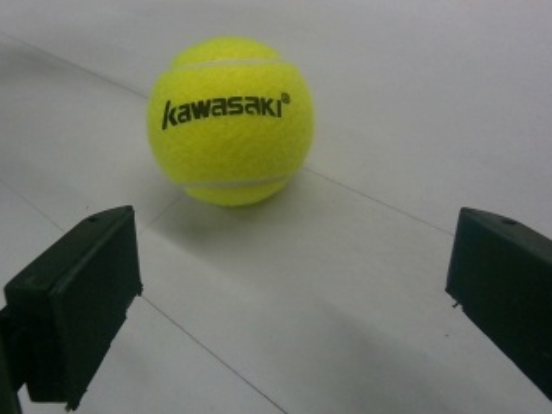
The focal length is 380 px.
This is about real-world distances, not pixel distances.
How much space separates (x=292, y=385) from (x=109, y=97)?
20.2 centimetres

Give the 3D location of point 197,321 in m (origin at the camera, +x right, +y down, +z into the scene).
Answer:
(-0.029, 0.042, 0.135)

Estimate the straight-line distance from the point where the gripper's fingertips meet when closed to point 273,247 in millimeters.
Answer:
43

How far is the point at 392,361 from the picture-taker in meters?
0.124

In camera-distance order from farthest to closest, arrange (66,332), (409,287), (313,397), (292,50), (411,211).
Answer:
1. (292,50)
2. (411,211)
3. (409,287)
4. (313,397)
5. (66,332)

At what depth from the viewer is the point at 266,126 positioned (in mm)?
128

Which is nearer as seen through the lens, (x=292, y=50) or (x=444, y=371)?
(x=444, y=371)

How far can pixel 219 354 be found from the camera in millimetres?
128

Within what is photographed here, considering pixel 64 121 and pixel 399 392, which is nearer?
pixel 399 392

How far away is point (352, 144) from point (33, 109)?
197mm

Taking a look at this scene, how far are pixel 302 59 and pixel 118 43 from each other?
143 mm

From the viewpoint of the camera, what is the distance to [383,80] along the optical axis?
0.227 metres

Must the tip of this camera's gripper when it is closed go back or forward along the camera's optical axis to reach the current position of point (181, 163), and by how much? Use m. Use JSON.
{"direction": "forward", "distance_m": 0.020}

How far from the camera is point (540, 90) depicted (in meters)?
0.213

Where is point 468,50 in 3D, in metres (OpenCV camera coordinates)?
(0.122, -0.100, 0.244)

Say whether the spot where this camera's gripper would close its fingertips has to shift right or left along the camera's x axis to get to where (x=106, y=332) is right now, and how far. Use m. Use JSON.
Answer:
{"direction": "left", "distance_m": 0.038}

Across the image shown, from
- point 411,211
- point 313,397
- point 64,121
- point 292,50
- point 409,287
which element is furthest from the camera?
point 292,50

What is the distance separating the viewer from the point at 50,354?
0.059m

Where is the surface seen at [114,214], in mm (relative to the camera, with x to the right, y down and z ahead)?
(-37, 2, 85)

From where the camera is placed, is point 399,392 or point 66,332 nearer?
point 66,332

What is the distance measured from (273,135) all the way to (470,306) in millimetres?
78

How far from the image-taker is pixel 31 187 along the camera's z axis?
0.184 m

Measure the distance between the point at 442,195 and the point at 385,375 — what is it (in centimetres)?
8.4

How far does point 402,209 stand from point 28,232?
6.64 inches

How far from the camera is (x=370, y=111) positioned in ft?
0.685

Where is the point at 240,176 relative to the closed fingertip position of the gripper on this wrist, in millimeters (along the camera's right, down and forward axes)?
(-16, -19, 21)

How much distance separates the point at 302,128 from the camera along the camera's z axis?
13.8 centimetres
